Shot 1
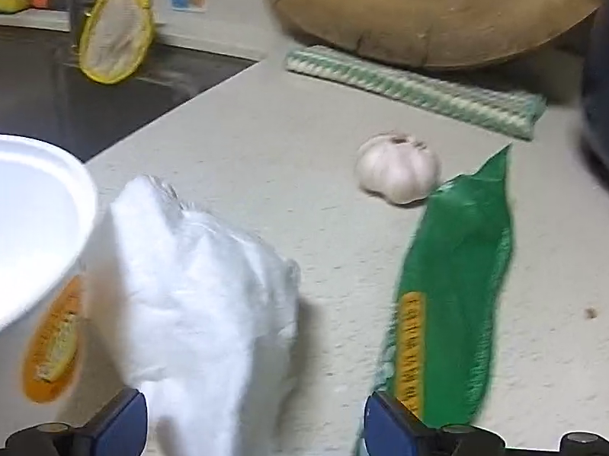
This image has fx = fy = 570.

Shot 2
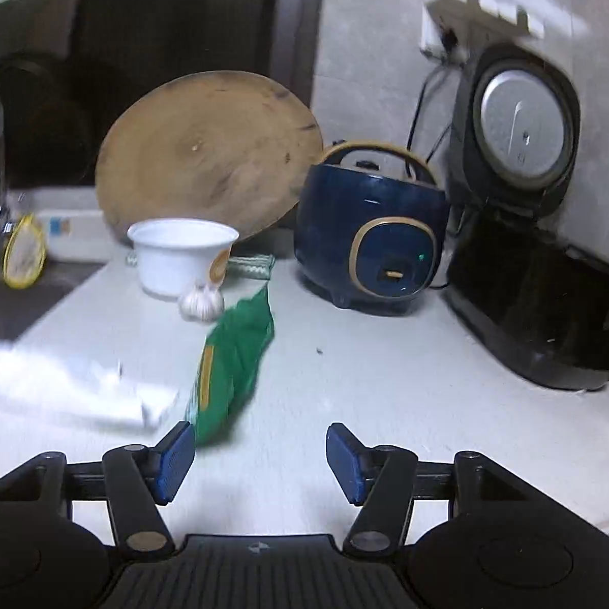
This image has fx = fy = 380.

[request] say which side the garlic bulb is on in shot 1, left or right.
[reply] right
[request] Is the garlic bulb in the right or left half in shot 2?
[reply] left
